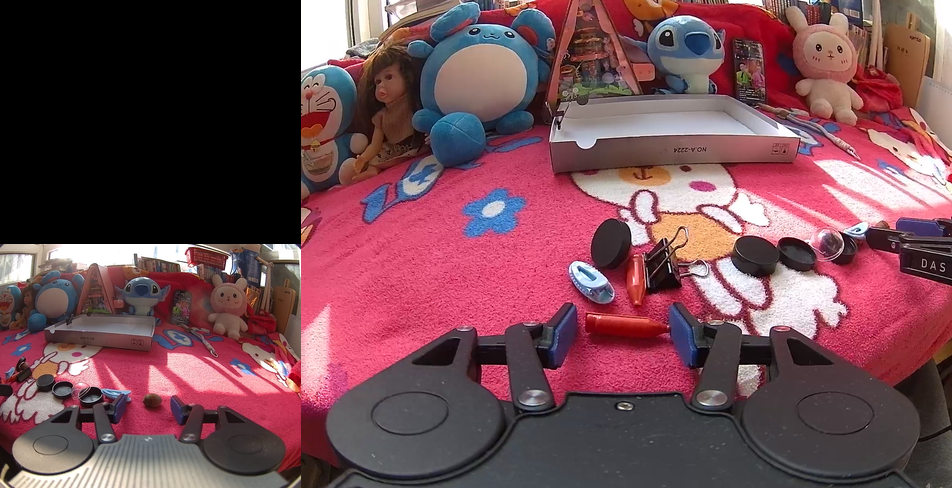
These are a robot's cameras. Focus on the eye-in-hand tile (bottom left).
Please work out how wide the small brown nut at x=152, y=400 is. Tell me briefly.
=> The small brown nut at x=152, y=400 has a width of 2.4 centimetres.
